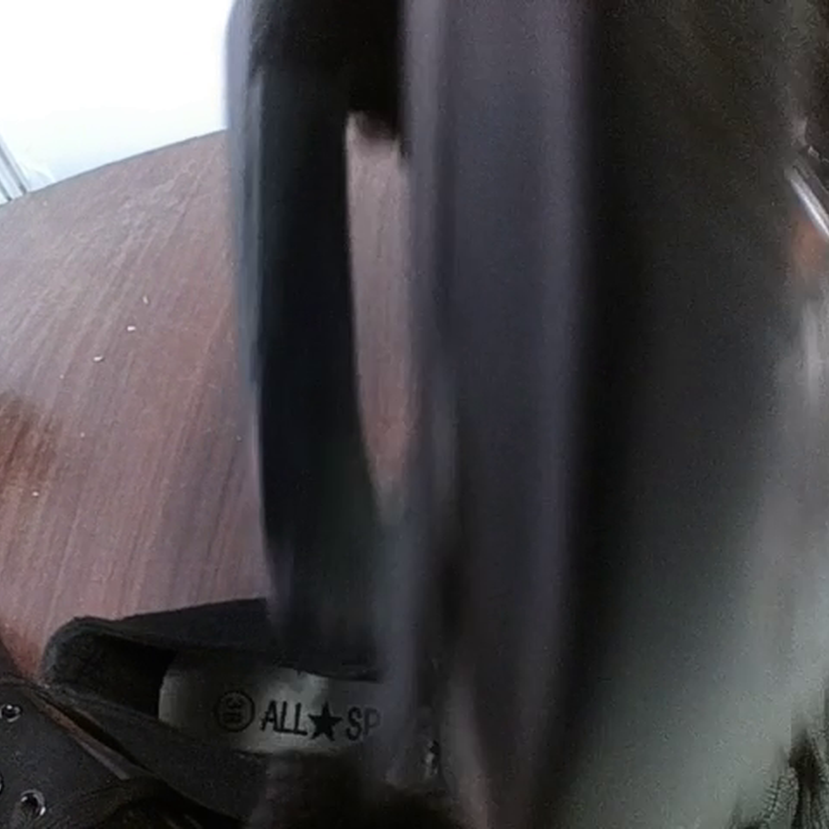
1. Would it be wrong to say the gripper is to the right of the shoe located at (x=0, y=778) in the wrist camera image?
no
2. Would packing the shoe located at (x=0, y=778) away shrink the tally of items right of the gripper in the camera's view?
no
